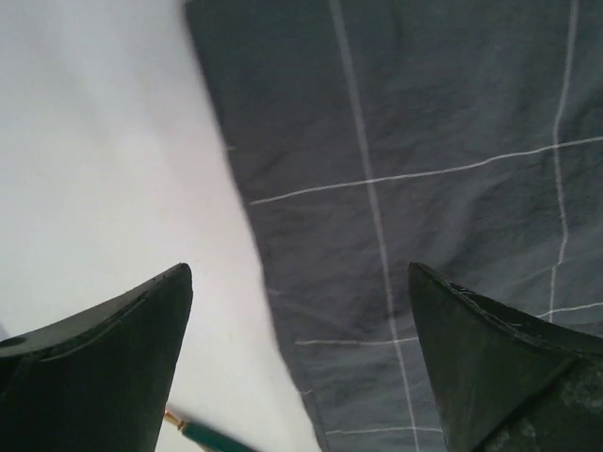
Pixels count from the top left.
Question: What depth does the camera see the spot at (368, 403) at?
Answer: ~25.2 cm

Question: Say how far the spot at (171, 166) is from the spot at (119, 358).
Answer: ~12.7 cm

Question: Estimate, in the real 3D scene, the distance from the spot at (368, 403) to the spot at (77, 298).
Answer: ~21.5 cm

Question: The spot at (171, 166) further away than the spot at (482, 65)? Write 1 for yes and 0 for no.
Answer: 1

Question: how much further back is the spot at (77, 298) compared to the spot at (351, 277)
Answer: ~4.5 cm

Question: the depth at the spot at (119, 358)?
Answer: ~9.0 cm

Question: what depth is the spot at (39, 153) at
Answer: ~20.4 cm

